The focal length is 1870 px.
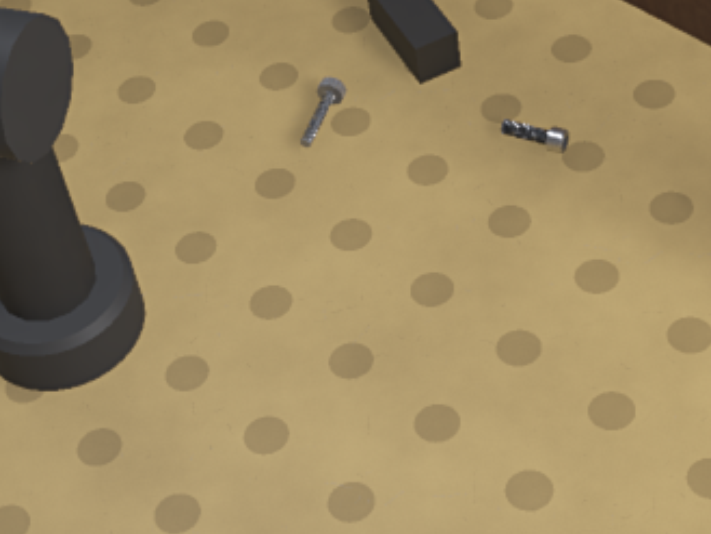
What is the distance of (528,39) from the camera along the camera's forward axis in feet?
3.202

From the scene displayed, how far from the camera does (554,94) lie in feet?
3.111

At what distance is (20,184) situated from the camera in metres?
0.782

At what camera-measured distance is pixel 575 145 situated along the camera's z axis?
0.924 meters

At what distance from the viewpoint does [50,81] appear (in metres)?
0.761

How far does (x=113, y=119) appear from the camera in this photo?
3.204 ft

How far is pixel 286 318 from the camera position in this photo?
34.48 inches

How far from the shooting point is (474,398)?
83.3cm

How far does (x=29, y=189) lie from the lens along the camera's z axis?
0.788m
